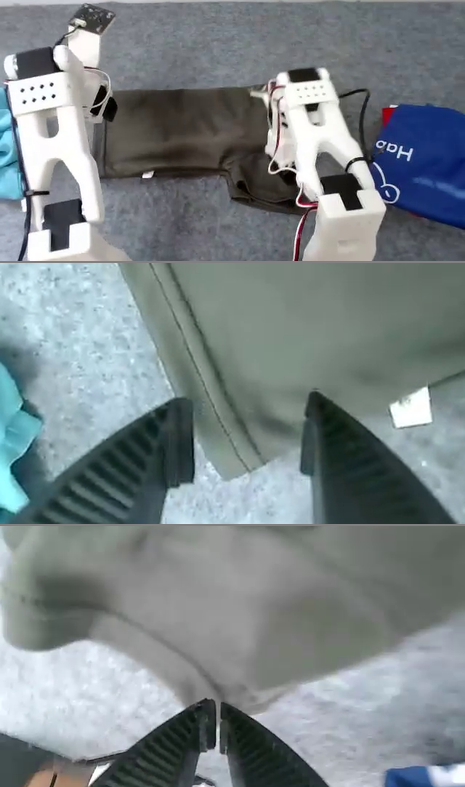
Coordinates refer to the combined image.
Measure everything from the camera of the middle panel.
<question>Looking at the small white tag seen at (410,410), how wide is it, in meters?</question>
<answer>That'd be about 0.016 m.</answer>
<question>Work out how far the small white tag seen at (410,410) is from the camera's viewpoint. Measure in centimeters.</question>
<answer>It's roughly 23.5 cm from the lens.</answer>
